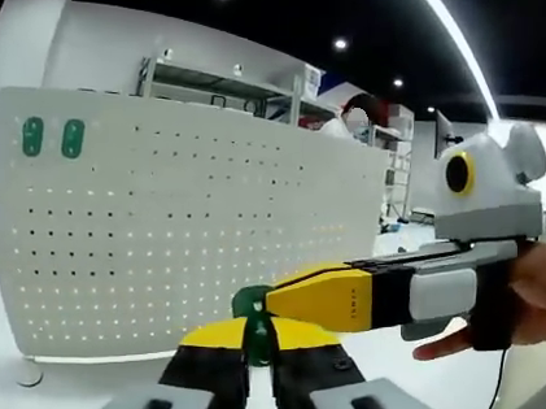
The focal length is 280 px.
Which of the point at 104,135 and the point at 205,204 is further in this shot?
the point at 205,204

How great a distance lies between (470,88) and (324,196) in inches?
201.39

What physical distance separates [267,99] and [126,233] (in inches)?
116.73

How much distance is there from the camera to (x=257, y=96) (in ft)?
9.526

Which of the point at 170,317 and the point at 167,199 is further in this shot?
the point at 170,317

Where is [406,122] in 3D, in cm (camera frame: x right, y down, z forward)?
(251.5, -147.9, 452.1)

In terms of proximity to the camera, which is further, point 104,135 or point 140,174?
point 140,174

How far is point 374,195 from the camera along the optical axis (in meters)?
0.583

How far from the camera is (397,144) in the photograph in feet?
14.917

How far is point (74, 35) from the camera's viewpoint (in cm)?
173.8

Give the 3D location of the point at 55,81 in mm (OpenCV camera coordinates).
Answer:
(-2011, -1124, 1748)

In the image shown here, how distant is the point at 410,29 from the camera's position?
100.86 inches

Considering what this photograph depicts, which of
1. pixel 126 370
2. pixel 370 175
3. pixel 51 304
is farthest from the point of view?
pixel 370 175

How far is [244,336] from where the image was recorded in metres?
0.096

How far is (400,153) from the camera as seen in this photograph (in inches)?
177.18

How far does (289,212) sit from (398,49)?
3841 millimetres

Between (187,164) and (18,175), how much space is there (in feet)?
0.710

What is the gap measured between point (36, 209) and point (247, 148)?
28.9 cm

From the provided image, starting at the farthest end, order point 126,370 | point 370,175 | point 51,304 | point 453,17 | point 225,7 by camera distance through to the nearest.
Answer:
1. point 225,7
2. point 453,17
3. point 370,175
4. point 126,370
5. point 51,304

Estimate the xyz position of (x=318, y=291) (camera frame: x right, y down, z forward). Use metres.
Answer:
(0.020, 0.038, 0.114)

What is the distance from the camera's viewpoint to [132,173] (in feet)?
0.957

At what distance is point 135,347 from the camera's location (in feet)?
1.075

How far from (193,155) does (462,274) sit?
31.5 centimetres
